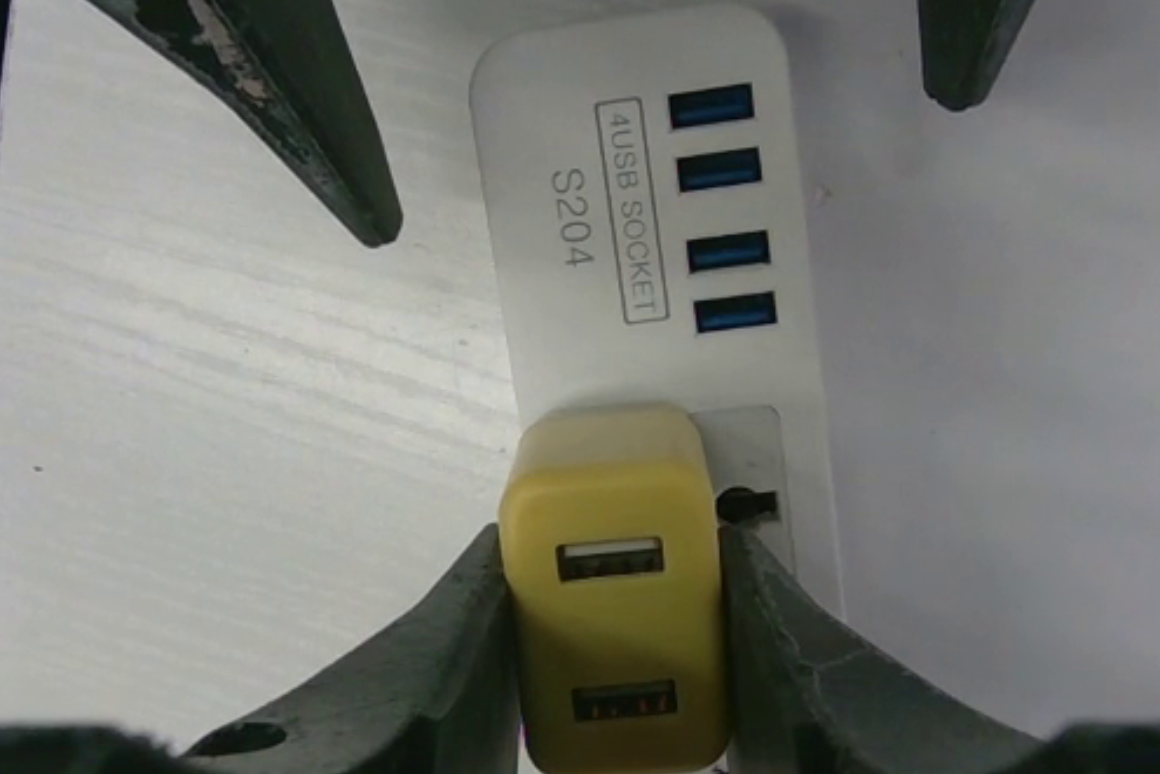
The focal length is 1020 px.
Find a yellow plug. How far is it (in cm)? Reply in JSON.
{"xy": [605, 507], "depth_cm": 11.8}
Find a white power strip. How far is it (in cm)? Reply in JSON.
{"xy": [633, 127], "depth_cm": 15.1}
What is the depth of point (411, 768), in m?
0.064
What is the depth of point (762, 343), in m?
0.157
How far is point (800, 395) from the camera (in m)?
0.158
